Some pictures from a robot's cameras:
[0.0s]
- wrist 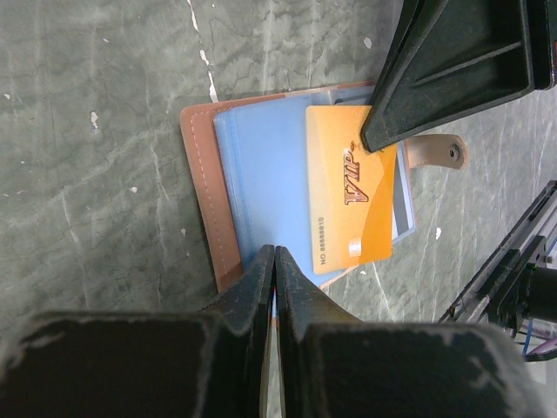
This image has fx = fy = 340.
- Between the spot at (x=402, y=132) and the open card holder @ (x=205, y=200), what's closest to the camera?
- the open card holder @ (x=205, y=200)
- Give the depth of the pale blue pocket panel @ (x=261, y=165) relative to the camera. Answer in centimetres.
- approximately 14.4 cm
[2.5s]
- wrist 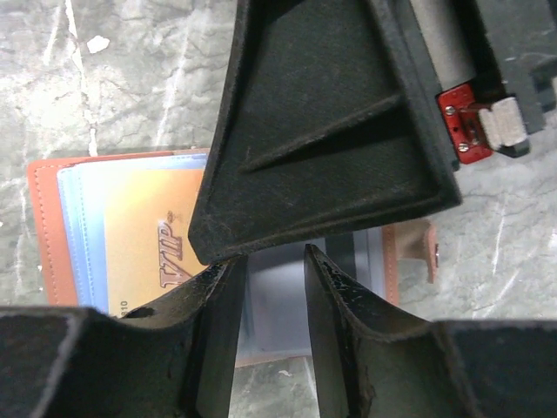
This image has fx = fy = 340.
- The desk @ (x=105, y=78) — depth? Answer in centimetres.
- approximately 14.9 cm
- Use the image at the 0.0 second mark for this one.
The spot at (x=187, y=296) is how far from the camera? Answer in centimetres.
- approximately 13.8 cm
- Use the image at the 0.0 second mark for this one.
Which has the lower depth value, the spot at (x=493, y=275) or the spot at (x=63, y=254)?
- the spot at (x=63, y=254)
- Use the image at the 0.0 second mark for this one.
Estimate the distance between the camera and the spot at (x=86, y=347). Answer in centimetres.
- approximately 3.2 cm
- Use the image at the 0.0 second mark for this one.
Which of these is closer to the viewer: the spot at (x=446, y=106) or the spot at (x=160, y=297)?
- the spot at (x=160, y=297)
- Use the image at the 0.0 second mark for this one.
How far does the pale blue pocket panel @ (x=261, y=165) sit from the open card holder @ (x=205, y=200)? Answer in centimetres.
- approximately 2.9 cm
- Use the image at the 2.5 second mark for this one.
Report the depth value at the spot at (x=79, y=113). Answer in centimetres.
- approximately 14.8 cm
